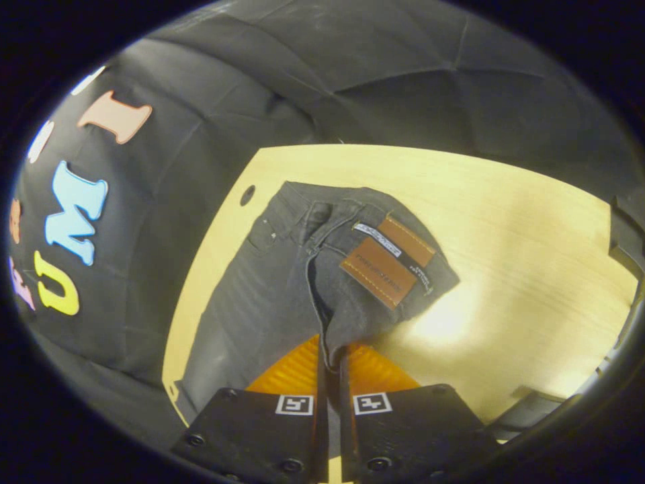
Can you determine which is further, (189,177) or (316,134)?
(316,134)

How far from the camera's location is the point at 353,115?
555 mm

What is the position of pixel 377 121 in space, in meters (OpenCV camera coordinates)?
(0.160, -0.413, 0.538)

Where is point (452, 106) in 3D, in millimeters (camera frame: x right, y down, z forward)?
(300, -367, 340)

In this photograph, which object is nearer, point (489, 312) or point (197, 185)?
point (489, 312)

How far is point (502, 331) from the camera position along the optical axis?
0.11m

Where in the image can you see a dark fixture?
(629,242)

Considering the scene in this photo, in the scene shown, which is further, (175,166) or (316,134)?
(316,134)

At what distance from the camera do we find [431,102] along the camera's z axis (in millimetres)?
366

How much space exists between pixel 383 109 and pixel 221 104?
43.9 cm

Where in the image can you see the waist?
(357,255)

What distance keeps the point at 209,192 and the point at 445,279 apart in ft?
1.87

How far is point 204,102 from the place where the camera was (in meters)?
0.37

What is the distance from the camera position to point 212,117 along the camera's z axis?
0.41 meters

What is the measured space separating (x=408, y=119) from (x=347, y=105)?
0.621ft

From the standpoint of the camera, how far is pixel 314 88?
48.8 cm

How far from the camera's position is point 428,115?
41.1 centimetres

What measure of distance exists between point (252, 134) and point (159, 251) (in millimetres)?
449

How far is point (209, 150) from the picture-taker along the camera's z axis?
0.46 metres
